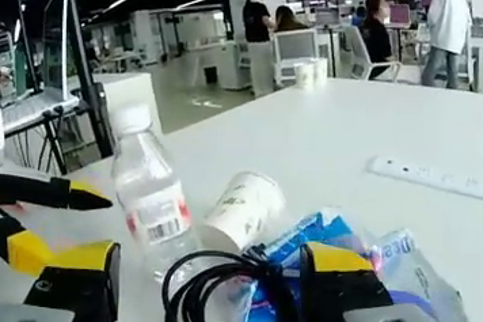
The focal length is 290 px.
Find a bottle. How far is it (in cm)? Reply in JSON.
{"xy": [151, 196], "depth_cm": 21.4}
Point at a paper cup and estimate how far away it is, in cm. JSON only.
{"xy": [250, 204], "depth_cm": 27.0}
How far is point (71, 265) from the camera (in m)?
0.079
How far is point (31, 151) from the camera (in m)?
1.476
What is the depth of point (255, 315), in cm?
19.1
